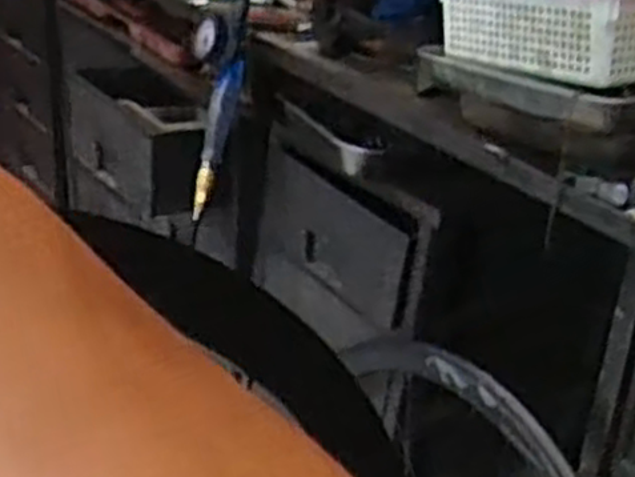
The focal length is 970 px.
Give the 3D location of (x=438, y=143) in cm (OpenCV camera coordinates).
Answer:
(13.0, -10.2, 103.0)

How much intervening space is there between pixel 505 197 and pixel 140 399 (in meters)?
0.776

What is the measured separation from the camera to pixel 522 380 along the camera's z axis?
1.028 meters

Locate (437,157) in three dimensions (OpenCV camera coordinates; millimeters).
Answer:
(131, -88, 1054)

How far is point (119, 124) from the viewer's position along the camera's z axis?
1.390m

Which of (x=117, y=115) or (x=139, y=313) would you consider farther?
(x=117, y=115)

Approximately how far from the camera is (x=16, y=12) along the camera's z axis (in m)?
2.088

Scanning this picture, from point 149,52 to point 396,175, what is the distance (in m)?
0.608

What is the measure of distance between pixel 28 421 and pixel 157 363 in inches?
1.23

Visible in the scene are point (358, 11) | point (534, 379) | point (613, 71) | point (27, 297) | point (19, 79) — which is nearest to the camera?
point (27, 297)

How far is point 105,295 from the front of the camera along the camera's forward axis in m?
0.226

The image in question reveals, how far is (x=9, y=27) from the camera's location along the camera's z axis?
209.5 centimetres

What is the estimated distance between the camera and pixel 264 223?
137.7 cm

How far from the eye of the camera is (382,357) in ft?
3.847

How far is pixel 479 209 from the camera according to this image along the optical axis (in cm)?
101.5

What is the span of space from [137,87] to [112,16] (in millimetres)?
317

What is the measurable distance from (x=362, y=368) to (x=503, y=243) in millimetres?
304

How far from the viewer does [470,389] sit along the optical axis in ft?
3.333

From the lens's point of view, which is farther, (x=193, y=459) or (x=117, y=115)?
(x=117, y=115)

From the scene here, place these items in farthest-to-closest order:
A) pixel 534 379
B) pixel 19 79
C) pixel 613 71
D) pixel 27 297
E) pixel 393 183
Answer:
pixel 19 79, pixel 393 183, pixel 534 379, pixel 613 71, pixel 27 297

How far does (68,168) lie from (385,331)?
3.245 feet

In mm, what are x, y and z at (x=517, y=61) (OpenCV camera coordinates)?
(202, -178, 970)

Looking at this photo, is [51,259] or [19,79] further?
[19,79]
